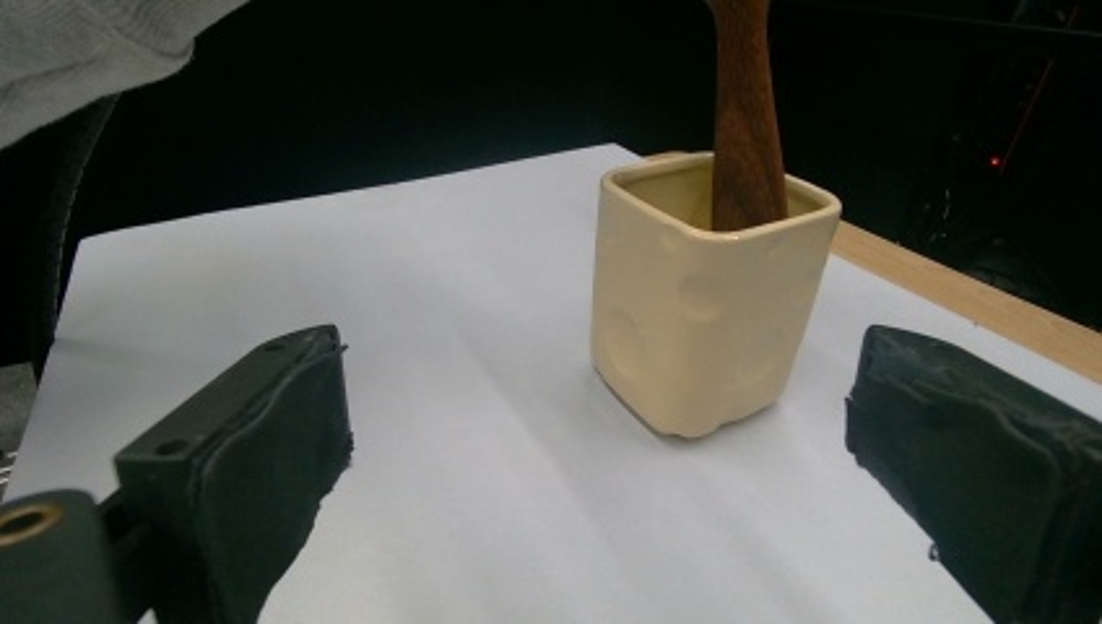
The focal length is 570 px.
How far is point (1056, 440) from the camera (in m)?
0.056
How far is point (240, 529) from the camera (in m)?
0.064
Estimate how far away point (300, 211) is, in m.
0.481
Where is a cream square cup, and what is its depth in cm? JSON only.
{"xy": [705, 292], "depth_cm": 21.6}
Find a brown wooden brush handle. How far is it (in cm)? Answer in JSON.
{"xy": [747, 178], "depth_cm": 22.1}
